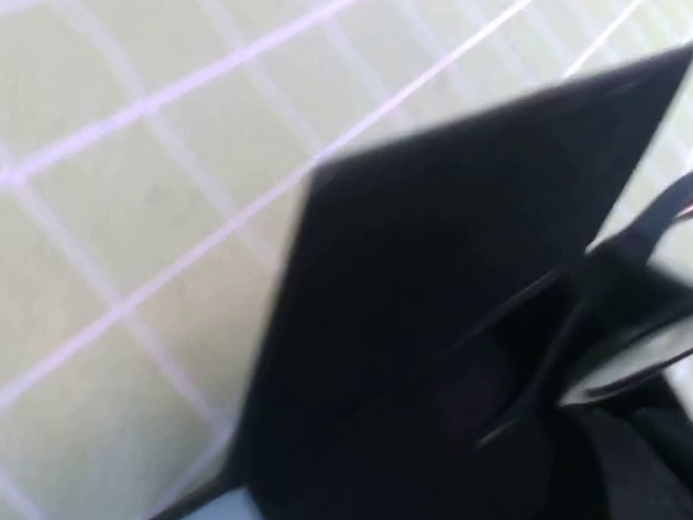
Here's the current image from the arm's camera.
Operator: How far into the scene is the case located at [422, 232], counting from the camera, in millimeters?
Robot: About 159 millimeters.
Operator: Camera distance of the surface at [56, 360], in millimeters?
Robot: 178 millimeters, roughly.
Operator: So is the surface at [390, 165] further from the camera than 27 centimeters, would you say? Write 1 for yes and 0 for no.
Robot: 0
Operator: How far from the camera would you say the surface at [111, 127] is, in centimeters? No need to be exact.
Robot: About 21 centimeters from the camera.
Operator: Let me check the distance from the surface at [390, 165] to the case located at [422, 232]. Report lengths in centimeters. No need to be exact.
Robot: The distance is about 3 centimeters.
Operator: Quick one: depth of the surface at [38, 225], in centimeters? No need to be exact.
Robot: Its depth is about 19 centimeters.
